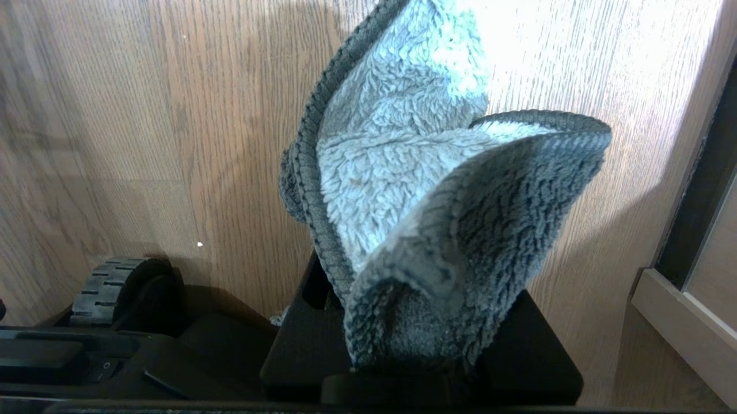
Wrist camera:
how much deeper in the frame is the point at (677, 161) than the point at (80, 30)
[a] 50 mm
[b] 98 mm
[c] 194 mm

b

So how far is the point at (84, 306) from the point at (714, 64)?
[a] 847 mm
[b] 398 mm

a

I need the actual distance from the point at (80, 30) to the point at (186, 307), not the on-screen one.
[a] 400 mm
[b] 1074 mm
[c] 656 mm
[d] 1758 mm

a

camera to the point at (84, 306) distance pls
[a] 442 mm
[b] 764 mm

a

